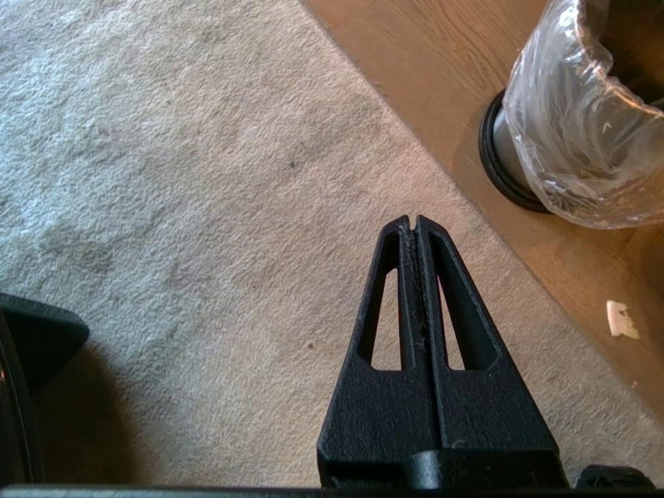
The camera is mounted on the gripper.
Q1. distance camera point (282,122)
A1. 750 millimetres

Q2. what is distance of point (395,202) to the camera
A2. 713 millimetres

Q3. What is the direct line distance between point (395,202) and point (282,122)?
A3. 226 millimetres

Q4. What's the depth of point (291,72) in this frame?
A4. 766 millimetres

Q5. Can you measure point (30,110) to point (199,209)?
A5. 330 millimetres

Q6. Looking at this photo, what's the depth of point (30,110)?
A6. 781 millimetres

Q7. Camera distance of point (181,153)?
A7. 749 millimetres

